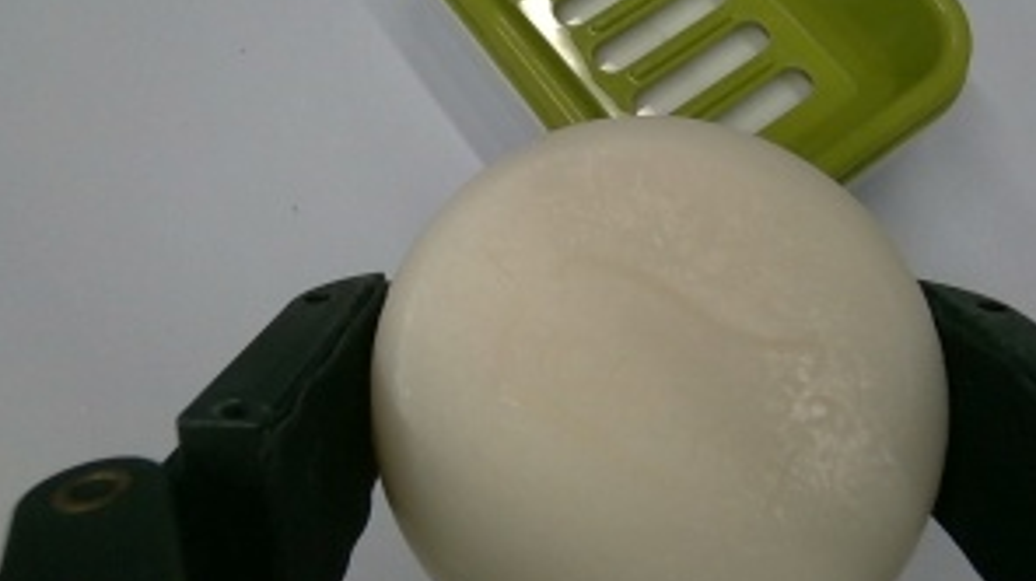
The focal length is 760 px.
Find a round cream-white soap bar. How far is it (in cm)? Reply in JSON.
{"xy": [663, 407], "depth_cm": 7.2}
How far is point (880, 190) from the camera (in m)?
0.20
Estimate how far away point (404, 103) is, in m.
0.21
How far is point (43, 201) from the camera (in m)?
0.20
